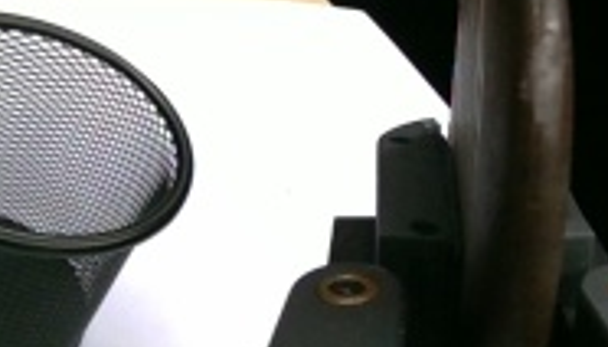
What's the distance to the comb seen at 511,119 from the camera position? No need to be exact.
Roughly 7 cm from the viewpoint.
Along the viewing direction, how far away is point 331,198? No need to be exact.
It's about 42 cm away.
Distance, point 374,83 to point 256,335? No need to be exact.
Looks like 27 cm.
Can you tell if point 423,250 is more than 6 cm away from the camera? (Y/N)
Y
